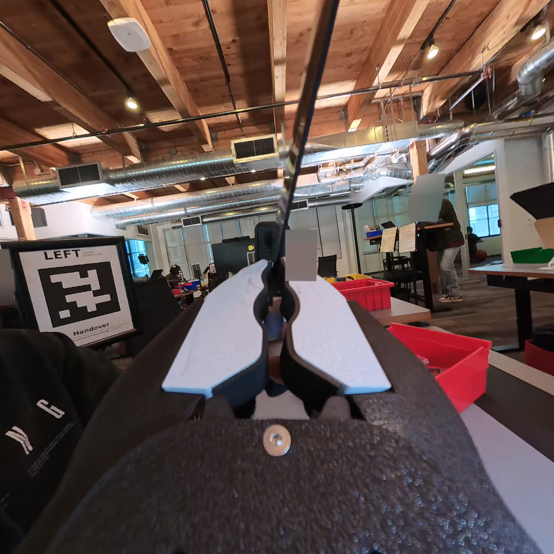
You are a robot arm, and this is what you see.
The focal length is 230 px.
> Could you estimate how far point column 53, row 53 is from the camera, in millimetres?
2384 millimetres
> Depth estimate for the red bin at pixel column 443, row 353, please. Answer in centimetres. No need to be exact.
52 centimetres
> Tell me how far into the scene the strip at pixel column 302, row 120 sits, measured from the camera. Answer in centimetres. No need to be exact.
9 centimetres
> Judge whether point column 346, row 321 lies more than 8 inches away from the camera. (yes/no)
No
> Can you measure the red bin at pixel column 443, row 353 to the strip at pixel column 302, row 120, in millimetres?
609 millimetres
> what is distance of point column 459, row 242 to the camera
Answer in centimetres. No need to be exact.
322 centimetres
